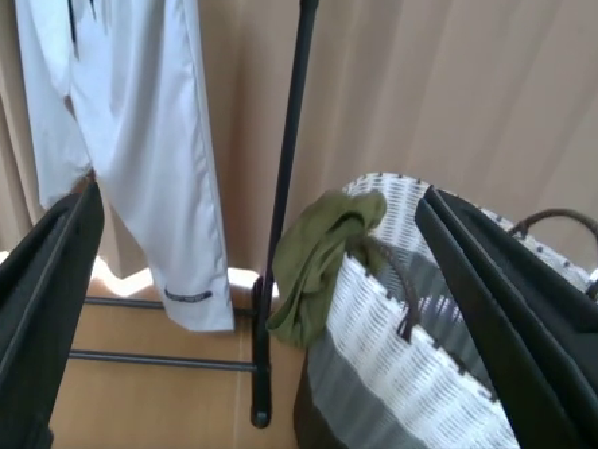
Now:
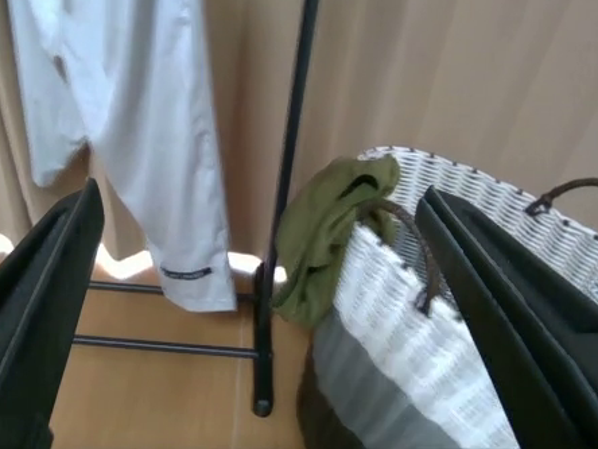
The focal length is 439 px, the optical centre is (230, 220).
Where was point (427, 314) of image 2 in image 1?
[409, 341]
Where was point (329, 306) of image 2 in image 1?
[321, 328]
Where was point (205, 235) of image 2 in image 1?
[205, 262]
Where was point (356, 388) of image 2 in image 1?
[346, 405]
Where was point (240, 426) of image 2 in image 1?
[240, 437]
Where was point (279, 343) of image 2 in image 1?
[276, 356]
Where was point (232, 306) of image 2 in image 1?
[230, 326]
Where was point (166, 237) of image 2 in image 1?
[168, 264]
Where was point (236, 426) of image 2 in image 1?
[236, 437]
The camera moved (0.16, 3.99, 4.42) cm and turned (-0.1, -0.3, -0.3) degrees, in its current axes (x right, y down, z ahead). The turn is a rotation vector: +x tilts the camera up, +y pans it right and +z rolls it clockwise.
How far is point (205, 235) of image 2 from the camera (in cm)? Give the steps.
In image 1: (205, 262)
Lens distortion: small
Without the rotation = (205, 262) rotated by (0.1, 0.3, 0.3) degrees = (207, 261)
Parallax in y = 261 - 235 = 26 px
Pixels from centre = 261 - 220 = 41 px
Depth = (focal length * move down - pixels from centre * move ahead) / parallax = (439 * 3.99 - 41 * 4.42) / 26 = (1751.61 - 181.22) / 26 = 1570.39 / 26 = 60.4 cm
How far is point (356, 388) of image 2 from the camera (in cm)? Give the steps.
In image 1: (346, 405)
Lens distortion: small
Without the rotation = (346, 405) rotated by (0.1, 0.3, 0.3) degrees = (347, 405)
Parallax in y = 405 - 388 = 17 px
Pixels from centre = 405 - 220 = 185 px
Depth = (focal length * move down - pixels from centre * move ahead) / parallax = (439 * 3.99 - 185 * 4.42) / 17 = (1751.61 - 817.7) / 17 = 933.91 / 17 = 54.9 cm
